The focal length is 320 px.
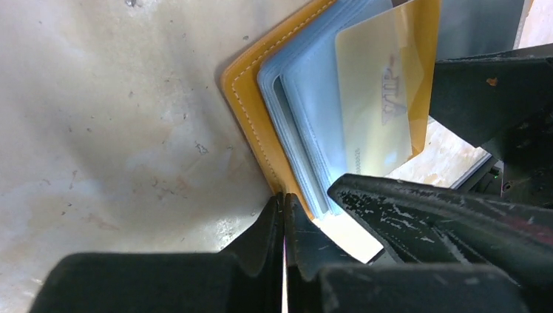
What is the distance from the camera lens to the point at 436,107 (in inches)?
6.33

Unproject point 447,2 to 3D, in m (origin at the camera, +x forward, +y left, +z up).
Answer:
(0.137, -0.075, 0.067)

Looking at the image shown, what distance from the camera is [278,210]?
120 millimetres

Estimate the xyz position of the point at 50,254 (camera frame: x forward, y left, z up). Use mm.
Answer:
(94, 67, -29)

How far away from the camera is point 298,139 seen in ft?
0.417

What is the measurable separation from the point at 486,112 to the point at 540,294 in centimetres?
9.2

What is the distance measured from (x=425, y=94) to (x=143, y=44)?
0.411 ft

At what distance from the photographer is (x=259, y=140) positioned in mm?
122

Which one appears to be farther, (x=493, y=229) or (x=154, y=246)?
(x=154, y=246)

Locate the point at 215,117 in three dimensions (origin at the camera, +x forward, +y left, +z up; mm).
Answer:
(111, 21, 14)

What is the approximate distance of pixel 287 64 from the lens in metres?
0.106

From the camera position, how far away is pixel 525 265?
0.082 m

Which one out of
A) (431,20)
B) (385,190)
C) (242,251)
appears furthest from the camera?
(431,20)

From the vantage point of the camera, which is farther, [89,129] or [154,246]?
[154,246]

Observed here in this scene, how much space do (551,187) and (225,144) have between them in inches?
5.37

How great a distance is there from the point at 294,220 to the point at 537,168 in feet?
0.394

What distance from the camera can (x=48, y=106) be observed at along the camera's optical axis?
7.8cm

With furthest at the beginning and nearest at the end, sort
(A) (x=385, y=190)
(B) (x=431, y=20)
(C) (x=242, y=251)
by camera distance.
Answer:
1. (B) (x=431, y=20)
2. (A) (x=385, y=190)
3. (C) (x=242, y=251)

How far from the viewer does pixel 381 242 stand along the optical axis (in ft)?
0.392

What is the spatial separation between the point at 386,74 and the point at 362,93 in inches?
0.52

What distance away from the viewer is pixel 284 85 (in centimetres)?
11.0

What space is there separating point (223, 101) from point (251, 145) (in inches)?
0.86

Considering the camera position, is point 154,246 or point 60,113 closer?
point 60,113
